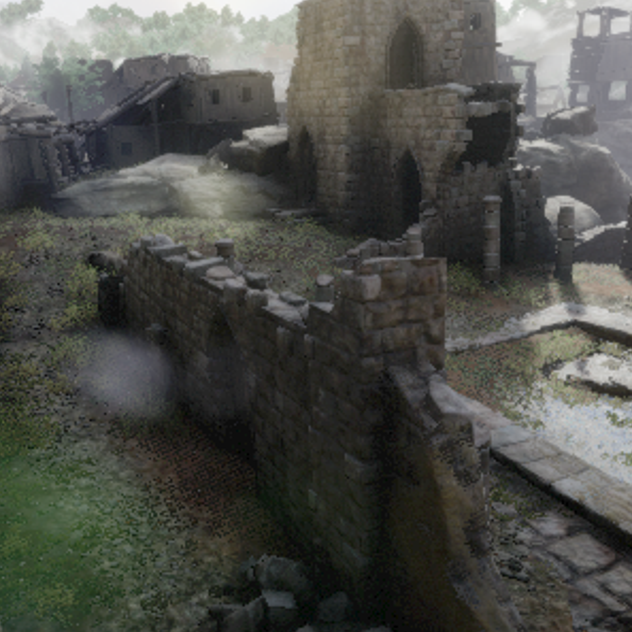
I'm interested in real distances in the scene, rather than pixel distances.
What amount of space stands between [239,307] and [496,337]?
1254 centimetres

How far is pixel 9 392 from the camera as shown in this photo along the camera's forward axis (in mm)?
16675

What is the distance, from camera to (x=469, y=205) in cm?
2857

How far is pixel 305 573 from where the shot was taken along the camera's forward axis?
35.9ft

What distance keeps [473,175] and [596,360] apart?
9296 millimetres

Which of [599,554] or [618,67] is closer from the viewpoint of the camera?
[599,554]

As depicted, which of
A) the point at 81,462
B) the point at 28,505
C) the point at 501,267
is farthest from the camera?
the point at 501,267

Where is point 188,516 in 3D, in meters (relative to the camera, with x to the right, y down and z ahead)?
(-2.49, 3.77, 12.96)

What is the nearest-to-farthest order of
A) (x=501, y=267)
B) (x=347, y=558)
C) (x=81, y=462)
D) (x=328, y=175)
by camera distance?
1. (x=347, y=558)
2. (x=81, y=462)
3. (x=501, y=267)
4. (x=328, y=175)

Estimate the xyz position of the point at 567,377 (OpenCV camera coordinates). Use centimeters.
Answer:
(671, 163, 2106)

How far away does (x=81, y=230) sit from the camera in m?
28.7

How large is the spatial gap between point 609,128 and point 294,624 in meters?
56.7

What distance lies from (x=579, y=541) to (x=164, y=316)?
9711mm

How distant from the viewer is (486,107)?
87.9 feet

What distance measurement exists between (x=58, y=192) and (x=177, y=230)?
27.0 ft

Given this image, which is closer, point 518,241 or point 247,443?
point 247,443

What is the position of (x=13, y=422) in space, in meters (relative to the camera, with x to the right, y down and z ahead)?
(-6.86, 2.43, 14.58)

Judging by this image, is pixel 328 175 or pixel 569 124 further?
pixel 569 124

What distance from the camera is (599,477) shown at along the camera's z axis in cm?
1494

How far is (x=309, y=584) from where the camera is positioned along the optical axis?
10624 millimetres

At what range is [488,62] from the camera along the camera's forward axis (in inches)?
1800

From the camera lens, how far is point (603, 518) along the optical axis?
1376cm

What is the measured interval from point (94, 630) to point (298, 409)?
180 inches
